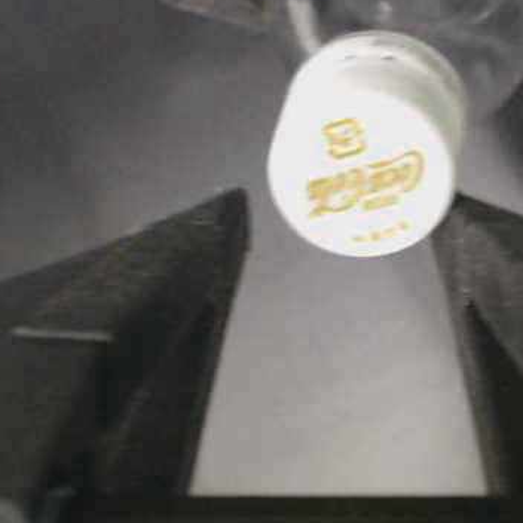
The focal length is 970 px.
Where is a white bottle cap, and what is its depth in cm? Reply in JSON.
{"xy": [366, 168], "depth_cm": 15.4}
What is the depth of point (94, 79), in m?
0.375
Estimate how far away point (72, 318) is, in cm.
9.4
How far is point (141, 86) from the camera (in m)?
0.373
